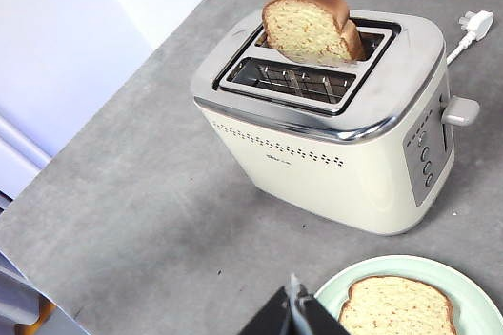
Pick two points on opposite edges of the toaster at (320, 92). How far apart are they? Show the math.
Real size ~ 28.8 cm
Edge pixels: (218, 45), (454, 156)
Size in pixels = sqrt((454 - 218)**2 + (156 - 45)**2) = 261 px
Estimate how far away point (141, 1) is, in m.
1.44
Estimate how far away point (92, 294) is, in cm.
60.1
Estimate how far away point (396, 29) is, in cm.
39.5
